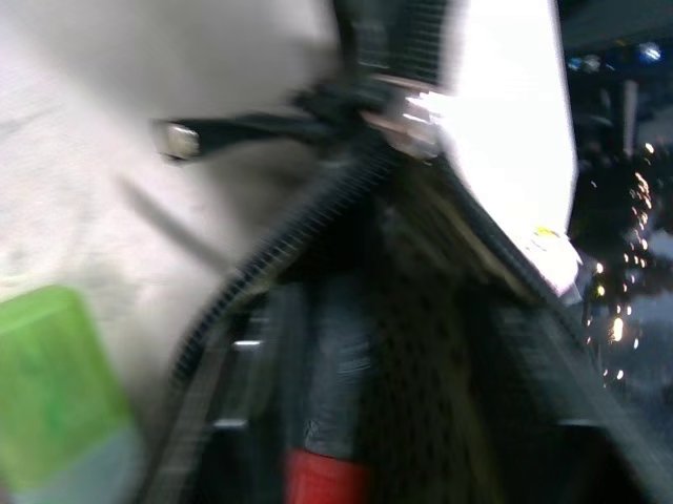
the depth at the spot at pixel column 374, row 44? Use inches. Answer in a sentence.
That's 3.1 inches.
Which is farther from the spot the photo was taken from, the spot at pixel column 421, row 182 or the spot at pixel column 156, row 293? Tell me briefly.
The spot at pixel column 156, row 293.
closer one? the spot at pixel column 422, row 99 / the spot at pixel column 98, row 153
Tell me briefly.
The spot at pixel column 422, row 99, it seems.
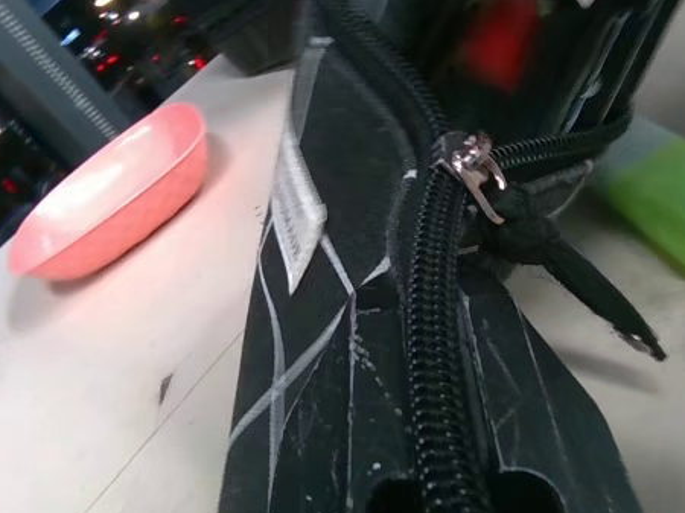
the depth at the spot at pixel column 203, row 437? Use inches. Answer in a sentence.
That's 8.1 inches.
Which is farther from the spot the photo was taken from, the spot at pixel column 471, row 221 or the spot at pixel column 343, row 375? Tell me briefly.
The spot at pixel column 471, row 221.
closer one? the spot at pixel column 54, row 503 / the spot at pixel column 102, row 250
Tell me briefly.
The spot at pixel column 54, row 503, it seems.
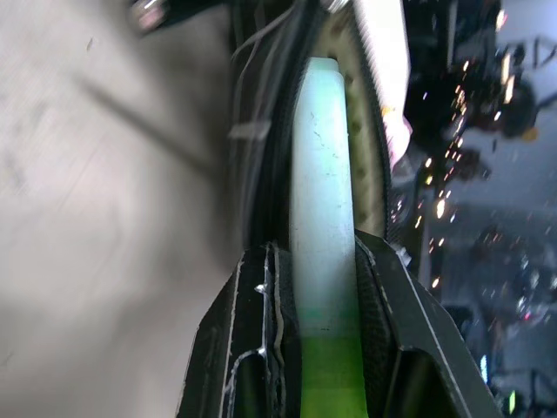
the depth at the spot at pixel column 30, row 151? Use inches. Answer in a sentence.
That's 4.0 inches.
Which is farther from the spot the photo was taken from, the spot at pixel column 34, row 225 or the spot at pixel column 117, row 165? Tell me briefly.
The spot at pixel column 117, row 165.
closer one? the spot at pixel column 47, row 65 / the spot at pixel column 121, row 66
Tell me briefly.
The spot at pixel column 47, row 65, it seems.
